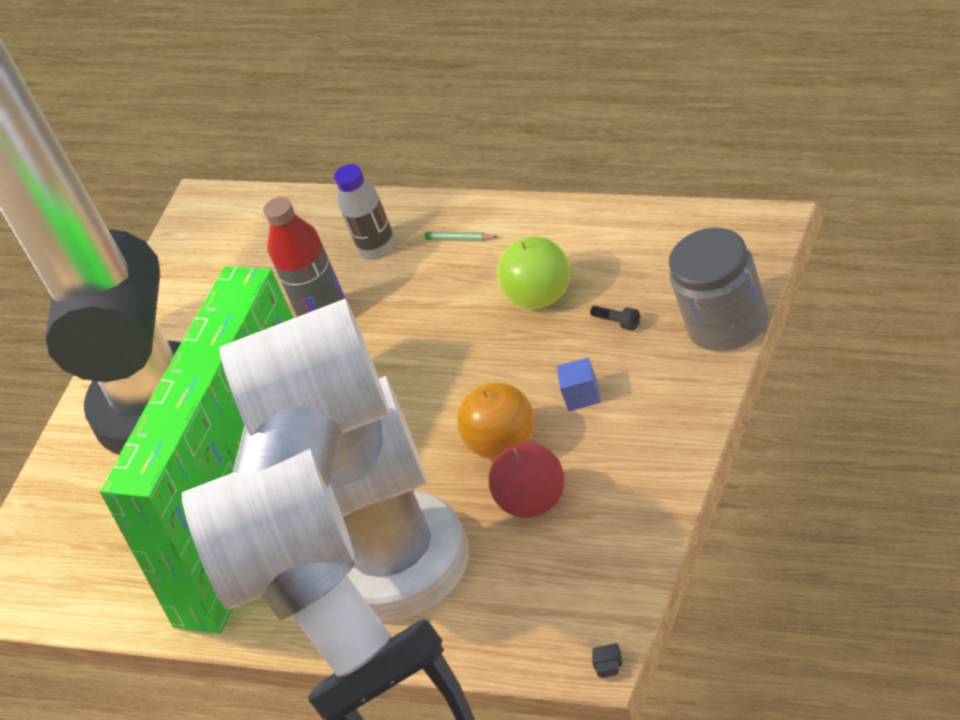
Which one is more distant from the lens: the pen at pixel [458, 236] or the plug? Tell me briefly.

The pen, it's more distant.

Estimate how far the pen at pixel [458, 236] lies from the plug at pixel [607, 660] in the physical scene. A rough figure will do. Tell me briefly.

About 2 ft, straight-line.

